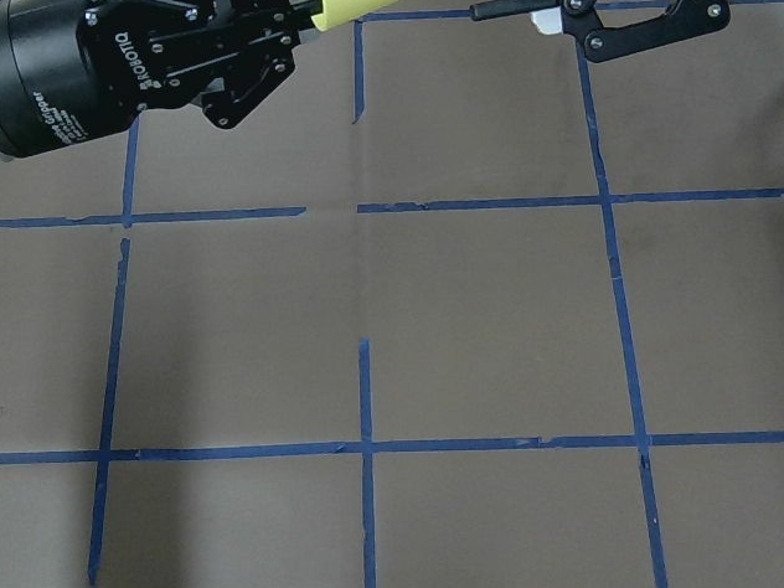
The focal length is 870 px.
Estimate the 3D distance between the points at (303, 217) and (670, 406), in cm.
39.1
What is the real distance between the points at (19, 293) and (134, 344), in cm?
13.4
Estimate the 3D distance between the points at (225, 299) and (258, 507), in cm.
20.1
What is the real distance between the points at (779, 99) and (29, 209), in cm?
79.3
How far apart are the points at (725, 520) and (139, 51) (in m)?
0.637
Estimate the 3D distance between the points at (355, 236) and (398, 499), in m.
0.256
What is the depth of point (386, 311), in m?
0.835
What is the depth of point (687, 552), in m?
0.736
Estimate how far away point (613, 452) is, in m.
0.769
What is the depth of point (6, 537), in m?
0.769
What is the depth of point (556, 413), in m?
0.791
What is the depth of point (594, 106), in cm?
91.7
